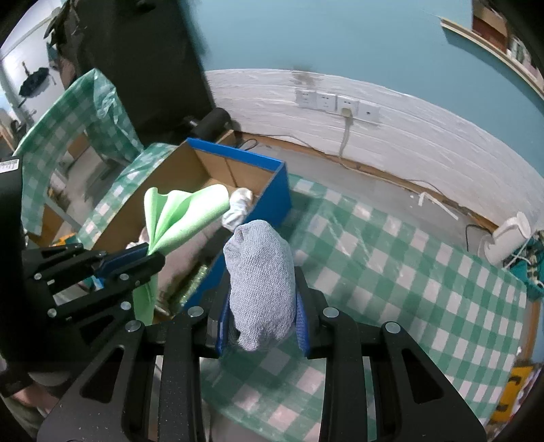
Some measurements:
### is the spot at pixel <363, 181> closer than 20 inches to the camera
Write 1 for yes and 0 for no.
0

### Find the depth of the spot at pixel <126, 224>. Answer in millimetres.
333 millimetres

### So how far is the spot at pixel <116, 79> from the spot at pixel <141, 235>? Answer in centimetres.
67.7 centimetres

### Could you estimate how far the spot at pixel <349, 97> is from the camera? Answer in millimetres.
638 millimetres

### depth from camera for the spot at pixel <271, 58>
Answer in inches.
25.8 inches

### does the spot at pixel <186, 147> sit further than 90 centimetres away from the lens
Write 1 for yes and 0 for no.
0

